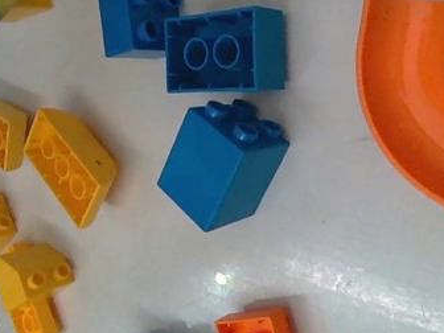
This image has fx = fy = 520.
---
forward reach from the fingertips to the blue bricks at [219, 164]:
0.095 m
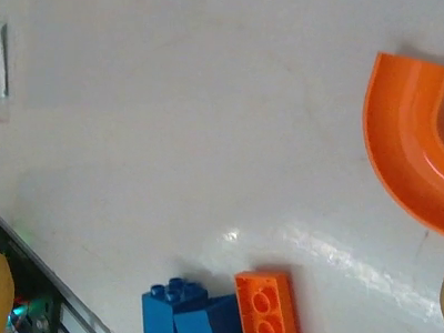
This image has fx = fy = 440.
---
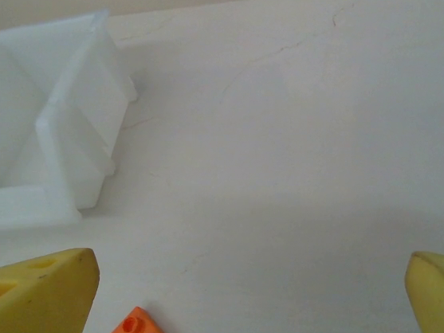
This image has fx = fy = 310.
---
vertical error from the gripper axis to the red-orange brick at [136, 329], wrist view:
Down by 0.084 m
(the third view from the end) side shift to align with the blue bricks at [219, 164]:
Left by 0.011 m
